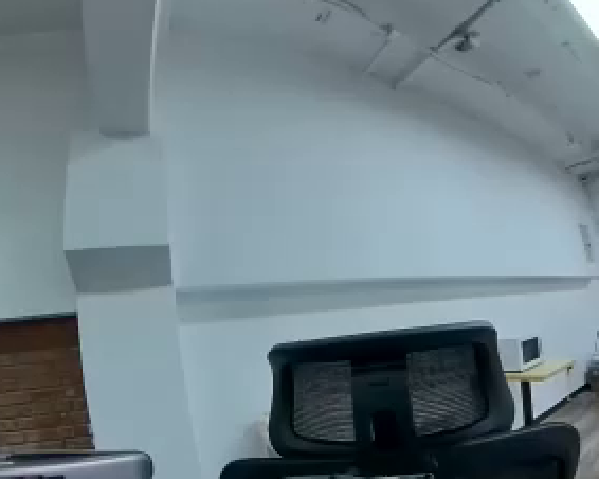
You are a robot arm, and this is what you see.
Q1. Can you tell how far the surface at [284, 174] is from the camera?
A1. Around 1.89 m.

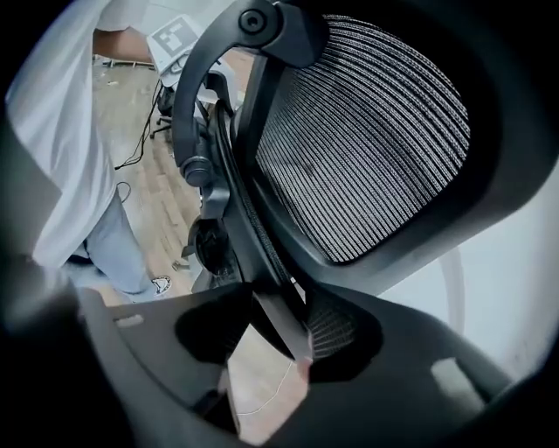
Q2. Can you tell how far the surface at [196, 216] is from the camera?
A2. Around 1.09 m.

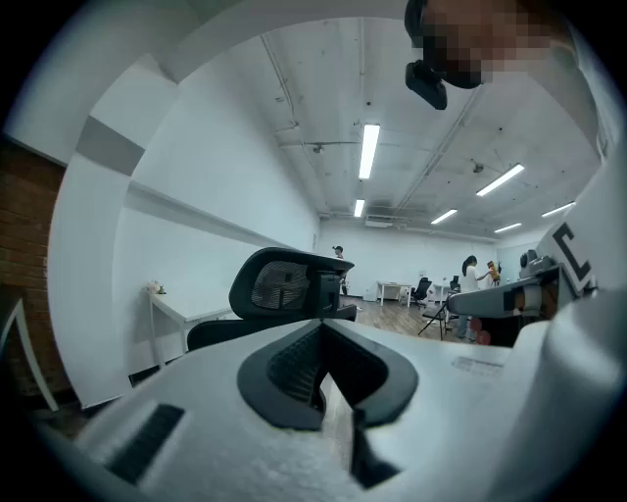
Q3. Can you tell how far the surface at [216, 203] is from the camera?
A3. Around 1.32 m.

